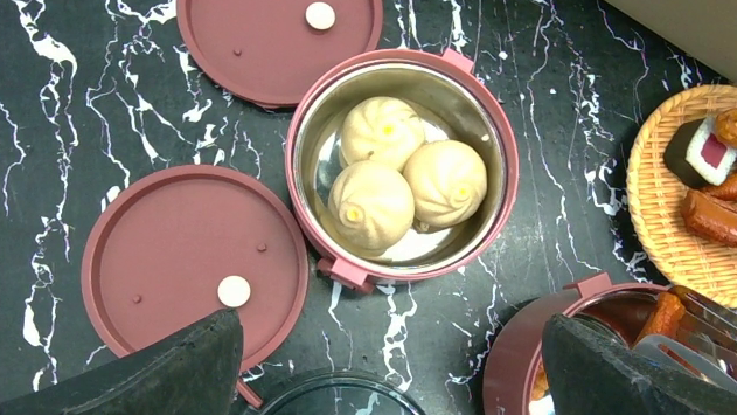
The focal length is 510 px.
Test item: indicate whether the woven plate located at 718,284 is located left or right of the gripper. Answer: Going by the photo, right.
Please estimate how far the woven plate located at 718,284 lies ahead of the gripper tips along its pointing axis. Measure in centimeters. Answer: 15.2 cm in the pointing direction.
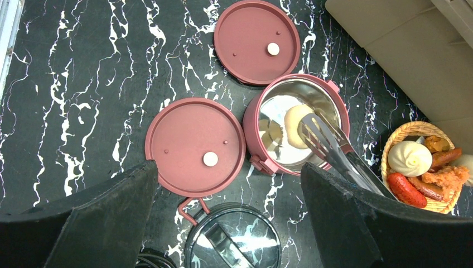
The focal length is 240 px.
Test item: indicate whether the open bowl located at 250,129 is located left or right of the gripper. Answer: Going by the photo, right.
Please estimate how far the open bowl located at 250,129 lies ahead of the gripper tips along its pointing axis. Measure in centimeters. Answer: 14.2 cm in the pointing direction.
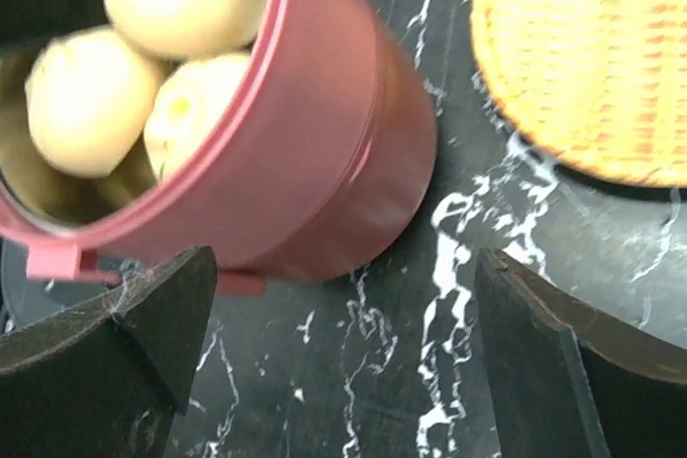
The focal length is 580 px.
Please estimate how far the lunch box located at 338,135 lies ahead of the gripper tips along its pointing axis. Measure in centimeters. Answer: 5.6 cm in the pointing direction.
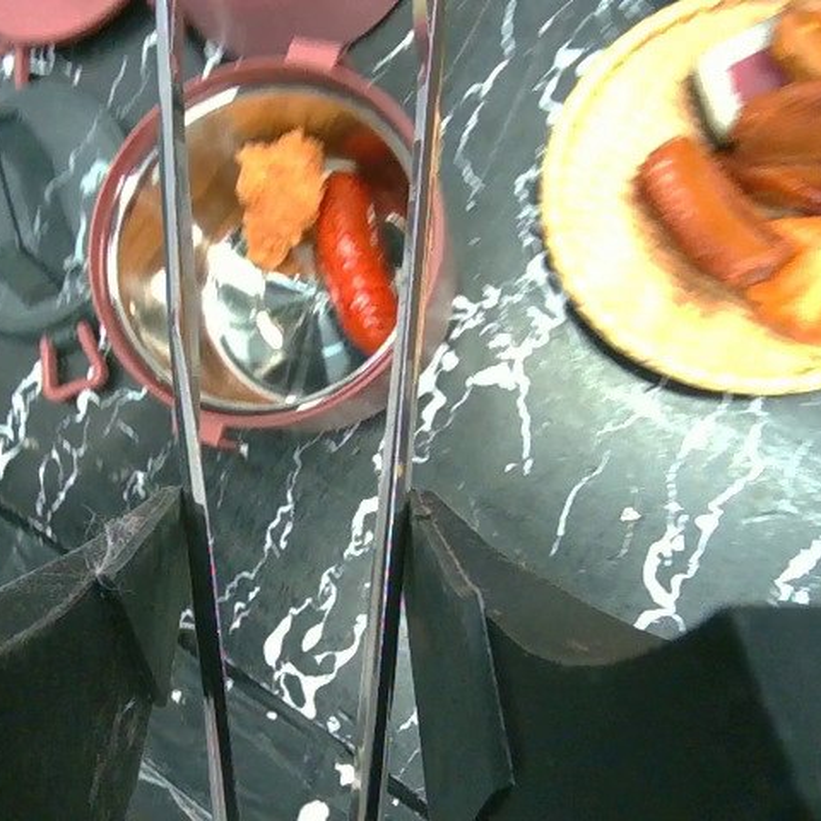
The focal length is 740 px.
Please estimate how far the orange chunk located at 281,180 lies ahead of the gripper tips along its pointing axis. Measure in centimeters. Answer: 20.9 cm in the pointing direction.
